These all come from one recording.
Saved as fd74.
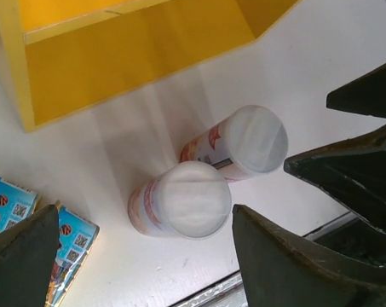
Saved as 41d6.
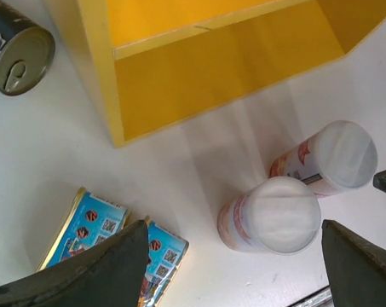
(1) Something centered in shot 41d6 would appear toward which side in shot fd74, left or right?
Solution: left
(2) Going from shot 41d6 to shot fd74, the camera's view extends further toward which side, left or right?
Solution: right
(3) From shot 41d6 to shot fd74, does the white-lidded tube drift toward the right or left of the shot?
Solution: left
